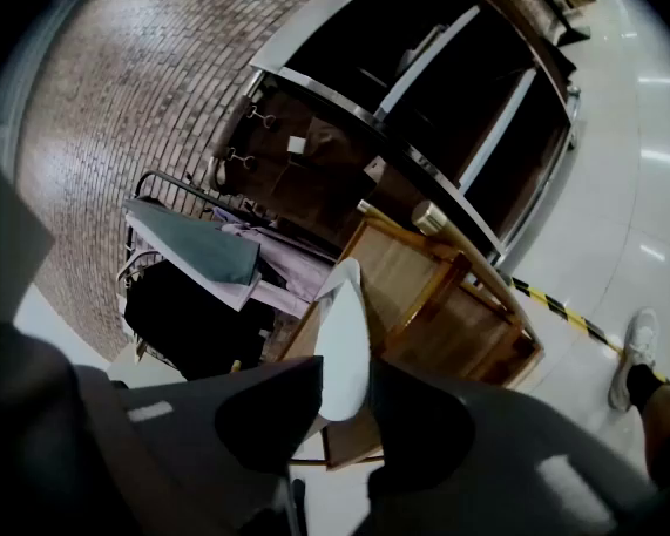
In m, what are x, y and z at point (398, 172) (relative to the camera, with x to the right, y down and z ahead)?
(0.148, -0.227, 0.375)

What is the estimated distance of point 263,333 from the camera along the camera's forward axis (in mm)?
766

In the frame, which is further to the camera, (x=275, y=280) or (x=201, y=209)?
(x=201, y=209)

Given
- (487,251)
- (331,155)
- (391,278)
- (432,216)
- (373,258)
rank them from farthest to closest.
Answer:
(487,251) > (331,155) > (373,258) > (391,278) > (432,216)

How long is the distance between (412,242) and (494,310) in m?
0.233

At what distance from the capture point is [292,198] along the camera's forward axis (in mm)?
392

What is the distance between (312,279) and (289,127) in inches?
15.66

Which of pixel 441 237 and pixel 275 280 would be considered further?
pixel 275 280

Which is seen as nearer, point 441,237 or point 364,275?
point 441,237

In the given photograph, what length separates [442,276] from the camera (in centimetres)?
13.1

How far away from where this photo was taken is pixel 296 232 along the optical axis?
2.083 ft

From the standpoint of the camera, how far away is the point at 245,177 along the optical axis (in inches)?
15.36

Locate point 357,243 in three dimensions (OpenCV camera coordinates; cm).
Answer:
(4.9, -5.5, 38.6)

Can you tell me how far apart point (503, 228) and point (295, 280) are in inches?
30.71

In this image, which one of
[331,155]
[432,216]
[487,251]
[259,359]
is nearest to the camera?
[432,216]

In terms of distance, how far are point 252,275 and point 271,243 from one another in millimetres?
123

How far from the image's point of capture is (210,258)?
40.0 cm

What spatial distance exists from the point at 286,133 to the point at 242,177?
0.154 meters

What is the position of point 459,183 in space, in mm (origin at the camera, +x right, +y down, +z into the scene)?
(353, -245, 409)

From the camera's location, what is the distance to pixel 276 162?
372mm

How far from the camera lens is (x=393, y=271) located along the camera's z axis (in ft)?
0.691

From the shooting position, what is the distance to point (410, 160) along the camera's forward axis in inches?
13.83

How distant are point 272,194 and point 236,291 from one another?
0.878 feet
